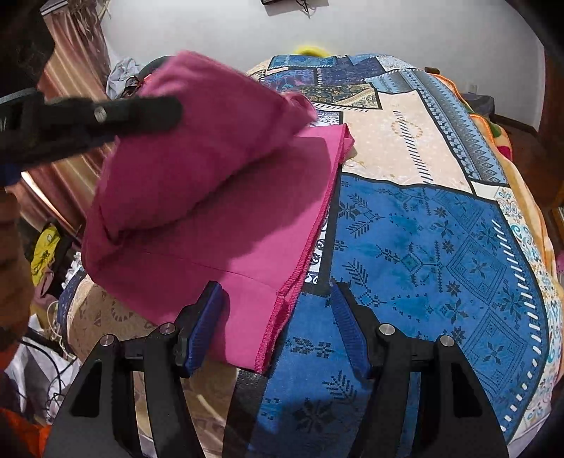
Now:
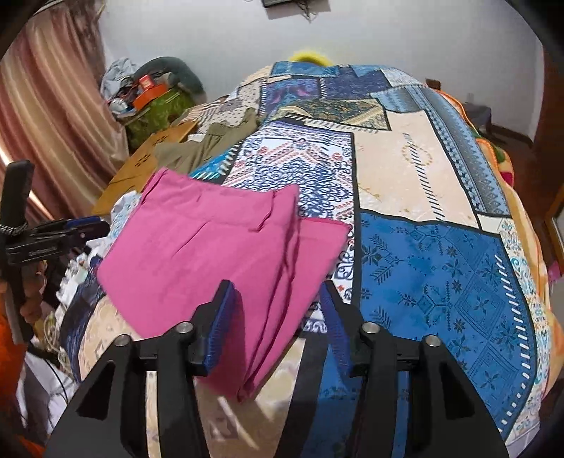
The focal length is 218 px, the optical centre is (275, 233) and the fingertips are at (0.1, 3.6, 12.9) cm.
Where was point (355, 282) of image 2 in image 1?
[329, 234]
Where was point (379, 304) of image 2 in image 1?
[354, 257]
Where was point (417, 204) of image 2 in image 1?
[404, 171]
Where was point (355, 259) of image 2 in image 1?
[331, 213]
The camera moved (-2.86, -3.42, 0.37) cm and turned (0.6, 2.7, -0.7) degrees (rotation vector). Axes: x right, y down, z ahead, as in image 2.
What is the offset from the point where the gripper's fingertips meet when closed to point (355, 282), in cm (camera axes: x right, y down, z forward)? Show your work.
Match in image 1: (329, 234)
Lens distortion: too large to triangulate
Estimated depth ≈ 15.4 cm
Right of the camera ≈ 6.1 cm
Down from the camera ≈ 3.7 cm
Offset = (right, down, depth) - fingertips = (6.1, 3.7, 15.4) - (0.1, 3.6, 12.9) = (6.0, 0.1, 2.5) cm
If I closed now, would that point be between the fingertips? no
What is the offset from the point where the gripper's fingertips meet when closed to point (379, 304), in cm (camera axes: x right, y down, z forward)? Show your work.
Match in image 1: (354, 257)
Lens distortion: too large to triangulate
Estimated depth ≈ 14.2 cm
Right of the camera ≈ 7.7 cm
Down from the camera ≈ 5.3 cm
Offset = (right, down, depth) - fingertips = (7.7, 5.3, 14.2) - (0.1, 3.6, 12.9) = (7.6, 1.7, 1.3) cm
If I closed now, would that point be between the fingertips? no
